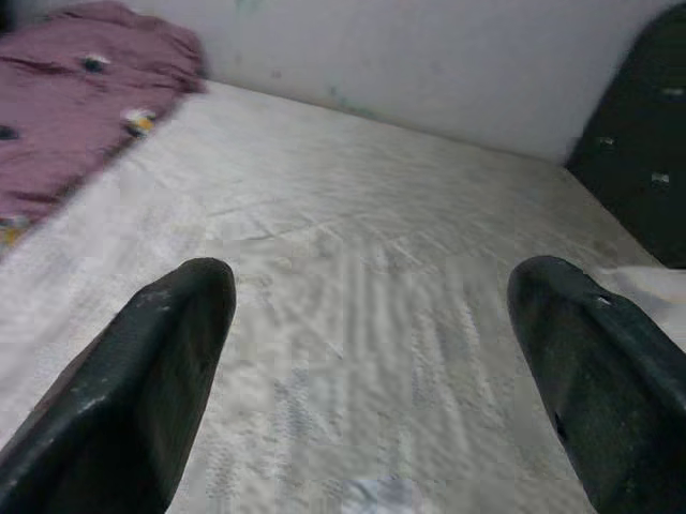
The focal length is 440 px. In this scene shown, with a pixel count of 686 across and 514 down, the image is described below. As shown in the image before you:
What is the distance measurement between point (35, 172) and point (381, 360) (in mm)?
644

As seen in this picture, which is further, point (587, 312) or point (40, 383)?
point (40, 383)

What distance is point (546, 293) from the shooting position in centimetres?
8.6

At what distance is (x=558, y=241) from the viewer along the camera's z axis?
102.3cm

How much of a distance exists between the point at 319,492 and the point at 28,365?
34.7cm

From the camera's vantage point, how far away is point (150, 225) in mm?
719

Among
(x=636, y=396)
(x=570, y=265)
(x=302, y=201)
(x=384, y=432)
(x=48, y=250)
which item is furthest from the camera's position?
(x=302, y=201)

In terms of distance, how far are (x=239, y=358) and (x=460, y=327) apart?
0.349m

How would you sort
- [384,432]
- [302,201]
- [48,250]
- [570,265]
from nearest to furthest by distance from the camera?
1. [570,265]
2. [384,432]
3. [48,250]
4. [302,201]

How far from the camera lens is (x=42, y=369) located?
0.480 meters

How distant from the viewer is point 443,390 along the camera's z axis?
0.584 m

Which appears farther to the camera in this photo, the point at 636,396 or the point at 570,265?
the point at 570,265

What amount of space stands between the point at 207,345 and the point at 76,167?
2.760 feet

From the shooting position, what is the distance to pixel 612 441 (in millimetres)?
67

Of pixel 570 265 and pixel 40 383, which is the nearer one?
pixel 570 265

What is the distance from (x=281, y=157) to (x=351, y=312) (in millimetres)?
504

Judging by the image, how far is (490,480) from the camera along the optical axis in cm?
49.5

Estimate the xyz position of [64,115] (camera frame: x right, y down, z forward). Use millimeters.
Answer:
(-579, -300, 896)

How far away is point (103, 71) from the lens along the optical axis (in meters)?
1.064

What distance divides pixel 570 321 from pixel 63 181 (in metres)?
0.848

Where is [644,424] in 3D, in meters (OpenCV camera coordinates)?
(0.041, 0.023, 0.060)

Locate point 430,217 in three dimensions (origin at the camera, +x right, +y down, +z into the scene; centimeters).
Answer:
(18.7, -9.2, 96.4)

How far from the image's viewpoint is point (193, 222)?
2.472ft
